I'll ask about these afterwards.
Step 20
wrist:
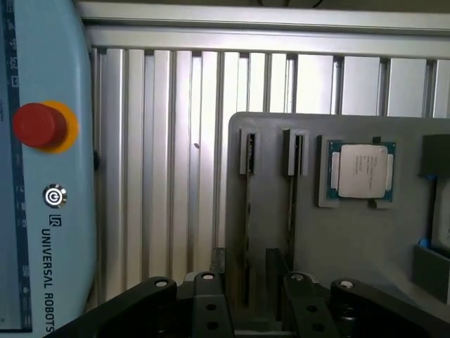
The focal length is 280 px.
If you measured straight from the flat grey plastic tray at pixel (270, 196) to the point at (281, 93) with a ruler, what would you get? About 0.089 m
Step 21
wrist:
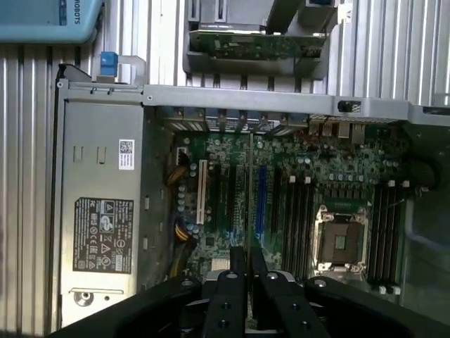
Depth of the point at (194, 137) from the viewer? About 0.380 m
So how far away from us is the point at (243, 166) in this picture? About 0.381 m
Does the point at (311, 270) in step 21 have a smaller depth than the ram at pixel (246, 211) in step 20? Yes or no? No
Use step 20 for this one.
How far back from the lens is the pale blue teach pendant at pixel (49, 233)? About 0.202 m
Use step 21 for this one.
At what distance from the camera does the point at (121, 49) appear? About 0.394 m
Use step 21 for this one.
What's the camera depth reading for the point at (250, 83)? About 0.399 m
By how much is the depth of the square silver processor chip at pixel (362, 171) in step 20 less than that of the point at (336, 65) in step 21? 0.183 m
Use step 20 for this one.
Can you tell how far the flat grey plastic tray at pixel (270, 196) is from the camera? About 0.232 m
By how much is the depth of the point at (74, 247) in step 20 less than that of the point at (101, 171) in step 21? 0.031 m
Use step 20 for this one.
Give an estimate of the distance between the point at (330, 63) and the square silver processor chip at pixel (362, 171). About 0.096 m
